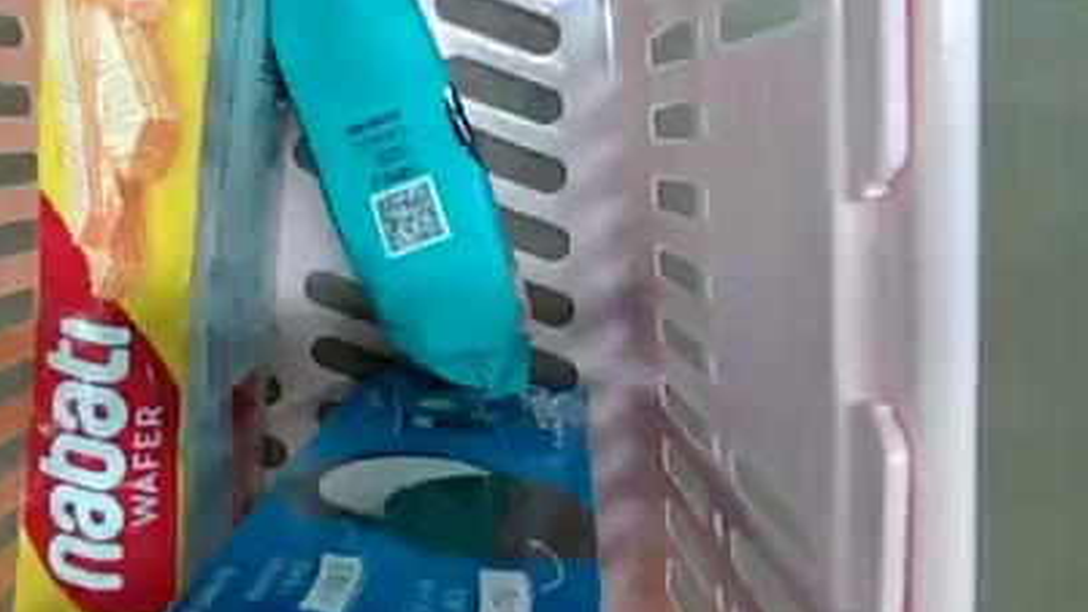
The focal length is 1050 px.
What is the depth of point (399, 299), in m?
0.238
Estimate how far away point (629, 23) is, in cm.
26.4
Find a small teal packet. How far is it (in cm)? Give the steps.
Position in the image: (410, 196)
Edges: (316, 160), (458, 107)
Apparent size = √((458 - 316)² + (160 - 107)²) = 152 px
True size ≈ 3.4 cm
Distance from the camera = focal length × true size / apparent size = 1050 × 3.4 / 152 = 23.5 cm
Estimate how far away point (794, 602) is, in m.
0.172
